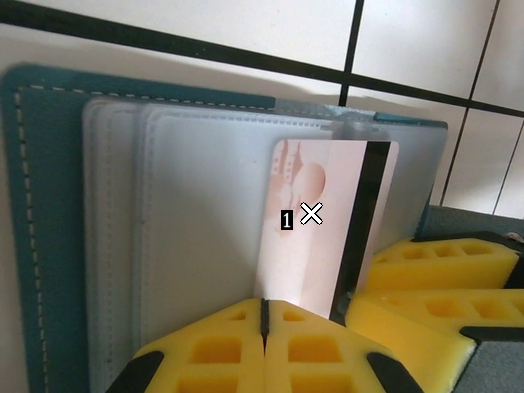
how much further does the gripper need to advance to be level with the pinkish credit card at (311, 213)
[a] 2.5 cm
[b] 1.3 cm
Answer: [b]
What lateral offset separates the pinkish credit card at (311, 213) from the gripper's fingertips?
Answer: Right 1.3 cm
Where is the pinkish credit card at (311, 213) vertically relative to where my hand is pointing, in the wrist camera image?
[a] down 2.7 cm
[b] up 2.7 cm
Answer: [b]
